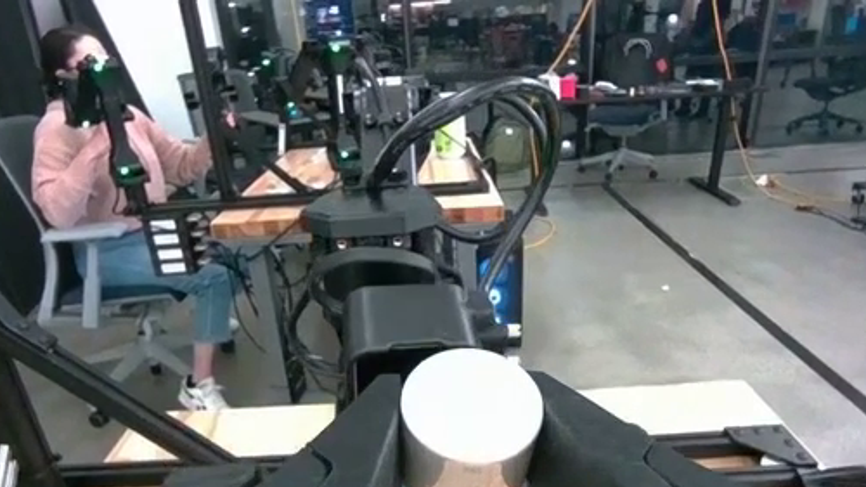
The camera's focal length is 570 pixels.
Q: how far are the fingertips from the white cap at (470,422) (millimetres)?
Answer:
17 mm.
